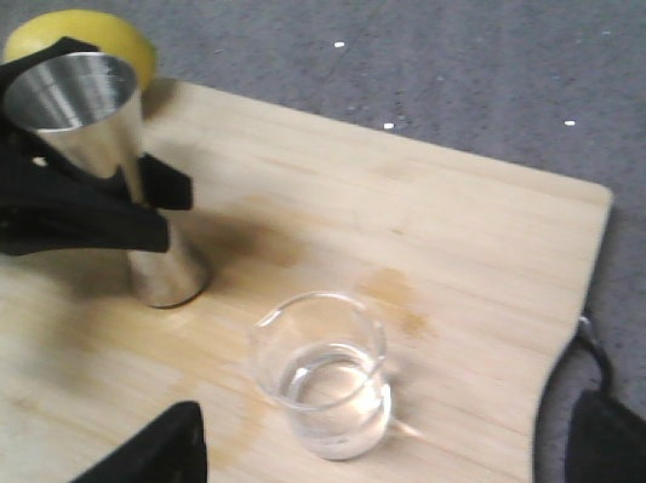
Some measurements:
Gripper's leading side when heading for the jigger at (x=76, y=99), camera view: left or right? left
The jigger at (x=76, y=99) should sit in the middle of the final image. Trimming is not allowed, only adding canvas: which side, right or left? left
